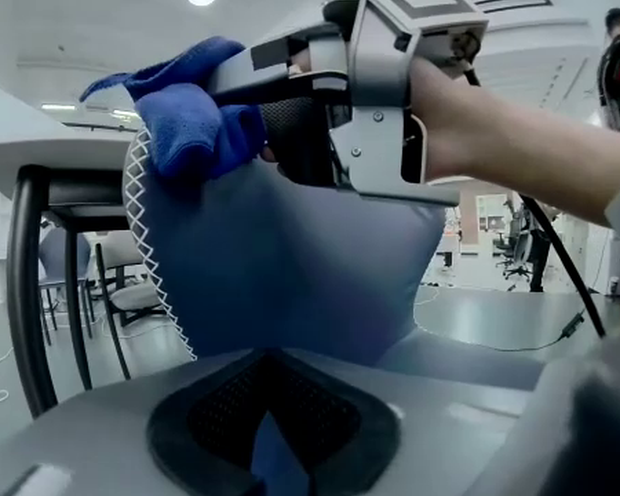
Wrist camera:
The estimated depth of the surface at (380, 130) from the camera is 10.7 cm.
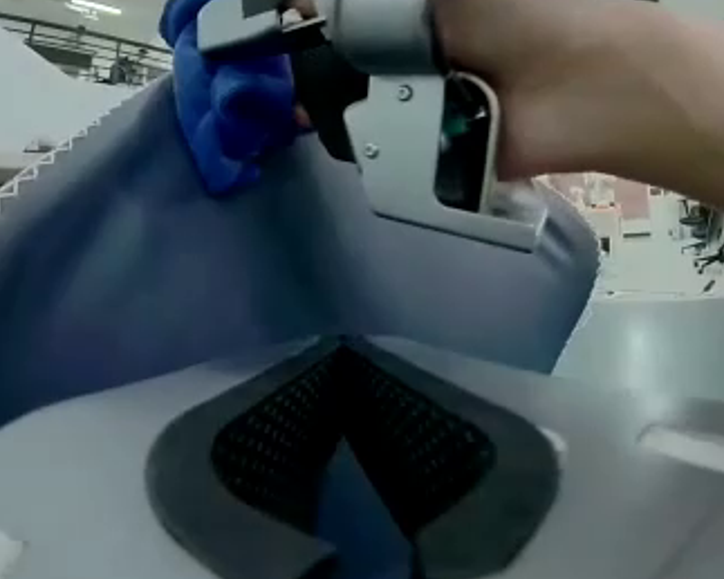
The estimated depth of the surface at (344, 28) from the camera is 9.4 cm.
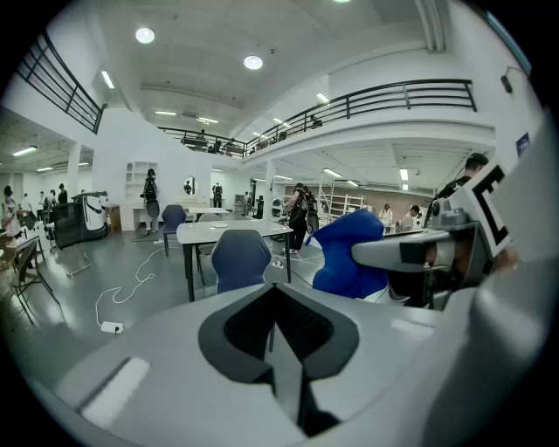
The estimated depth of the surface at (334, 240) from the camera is 15.5 cm.
